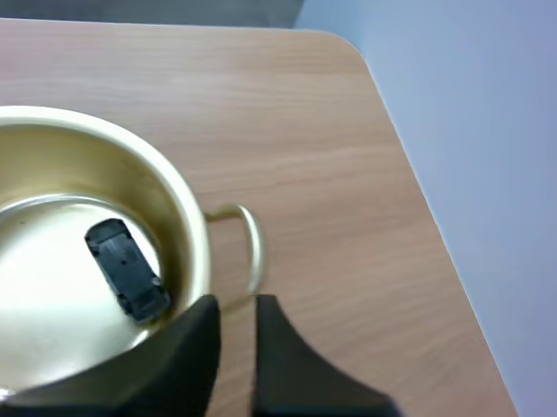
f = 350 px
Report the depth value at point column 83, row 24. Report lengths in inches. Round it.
About 11 inches from the camera.
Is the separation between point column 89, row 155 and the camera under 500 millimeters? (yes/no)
Yes.
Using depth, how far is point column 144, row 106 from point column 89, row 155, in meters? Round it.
That's roughly 0.09 meters.
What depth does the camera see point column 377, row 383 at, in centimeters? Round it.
It's roughly 24 centimeters from the lens.
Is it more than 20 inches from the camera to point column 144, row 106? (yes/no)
No.
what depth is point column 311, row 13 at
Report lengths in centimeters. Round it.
I'd estimate 44 centimeters.
